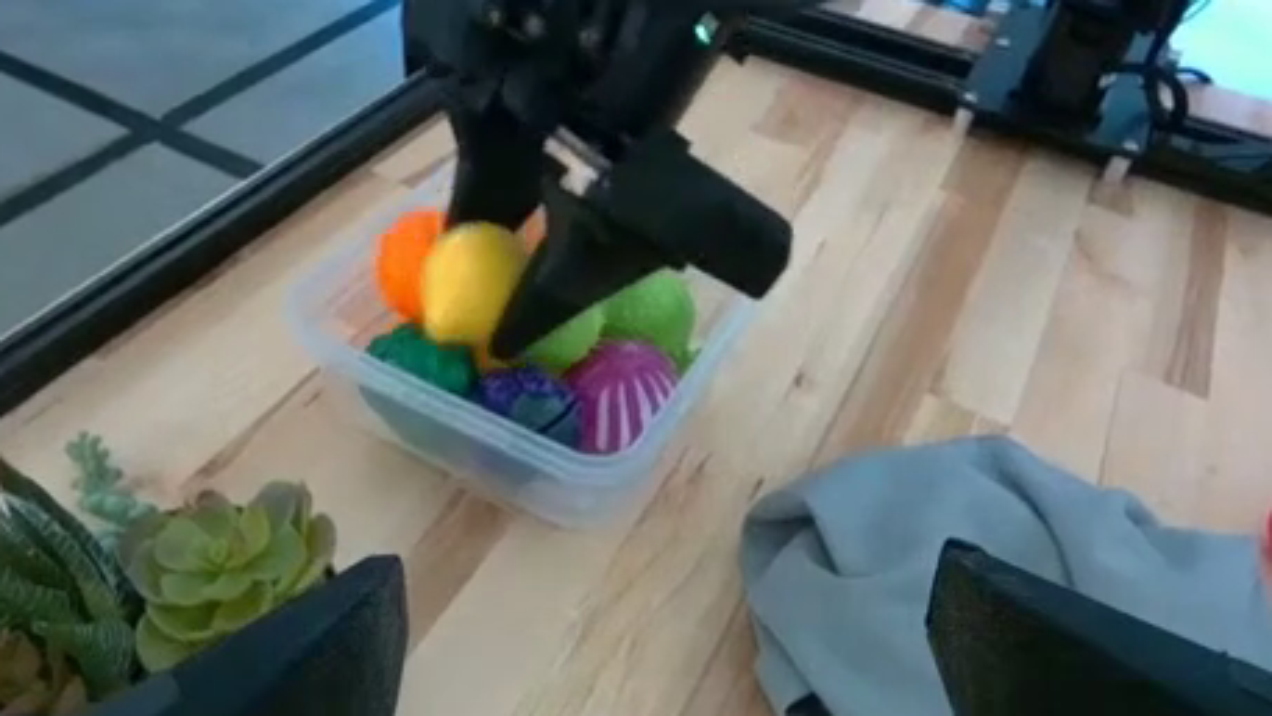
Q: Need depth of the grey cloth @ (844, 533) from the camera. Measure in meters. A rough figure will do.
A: 0.33
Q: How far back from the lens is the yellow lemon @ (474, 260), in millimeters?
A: 337
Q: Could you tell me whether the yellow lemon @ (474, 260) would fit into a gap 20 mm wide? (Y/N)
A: N
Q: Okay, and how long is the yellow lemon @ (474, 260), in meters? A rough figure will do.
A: 0.05
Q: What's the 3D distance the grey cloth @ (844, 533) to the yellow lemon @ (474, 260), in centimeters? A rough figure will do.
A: 17
